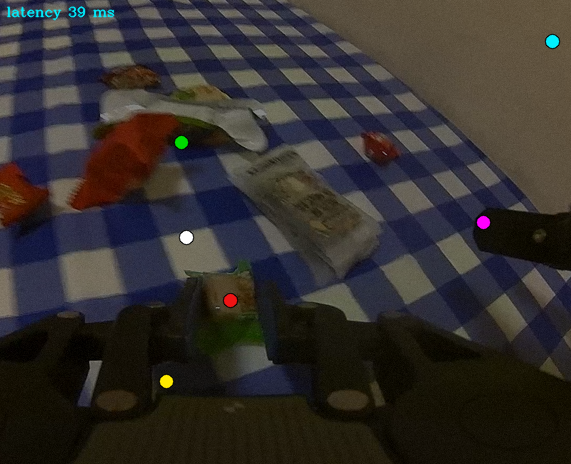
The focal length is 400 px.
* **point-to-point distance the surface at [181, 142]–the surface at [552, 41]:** 33.4 centimetres
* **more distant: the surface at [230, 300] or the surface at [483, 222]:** the surface at [483, 222]
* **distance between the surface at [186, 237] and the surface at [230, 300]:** 8.2 centimetres
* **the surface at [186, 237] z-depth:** 20.7 centimetres
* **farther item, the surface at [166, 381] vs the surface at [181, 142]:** the surface at [181, 142]
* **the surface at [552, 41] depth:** 26.5 centimetres
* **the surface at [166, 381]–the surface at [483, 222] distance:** 15.1 centimetres
